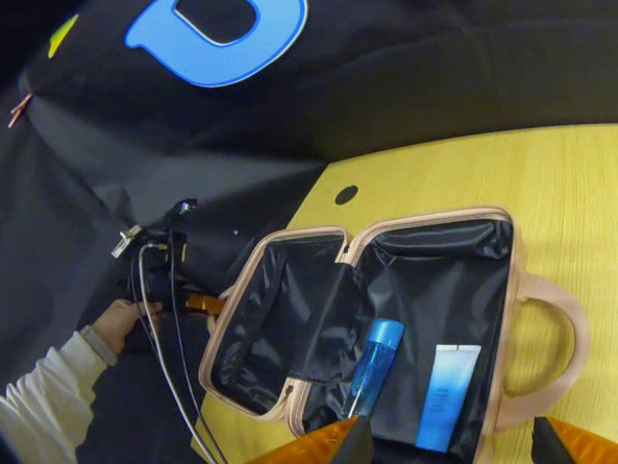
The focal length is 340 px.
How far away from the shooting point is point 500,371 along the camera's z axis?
0.210 metres

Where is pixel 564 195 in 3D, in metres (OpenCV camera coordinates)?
(0.319, -0.068, 0.334)

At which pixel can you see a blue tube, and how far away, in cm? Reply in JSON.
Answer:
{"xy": [448, 394], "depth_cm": 26.7}

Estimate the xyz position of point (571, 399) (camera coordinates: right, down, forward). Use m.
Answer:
(0.224, 0.173, 0.190)

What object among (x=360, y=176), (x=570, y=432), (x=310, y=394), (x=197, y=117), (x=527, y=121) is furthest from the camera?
(x=360, y=176)

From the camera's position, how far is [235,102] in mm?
542

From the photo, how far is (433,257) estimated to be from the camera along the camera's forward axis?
15.92 inches

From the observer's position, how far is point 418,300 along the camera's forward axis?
1.256 feet

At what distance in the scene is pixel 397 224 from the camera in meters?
0.412

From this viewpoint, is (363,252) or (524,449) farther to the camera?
(363,252)

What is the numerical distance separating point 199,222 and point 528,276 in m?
0.591

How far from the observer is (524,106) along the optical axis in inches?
15.20

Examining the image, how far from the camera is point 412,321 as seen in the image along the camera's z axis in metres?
0.369

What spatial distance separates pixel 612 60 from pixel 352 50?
346 mm

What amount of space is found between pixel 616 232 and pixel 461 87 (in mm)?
313

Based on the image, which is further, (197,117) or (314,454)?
(197,117)

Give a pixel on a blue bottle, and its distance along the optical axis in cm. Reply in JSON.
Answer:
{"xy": [375, 365], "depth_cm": 34.3}

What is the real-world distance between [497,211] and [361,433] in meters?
0.291

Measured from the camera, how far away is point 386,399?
324 millimetres
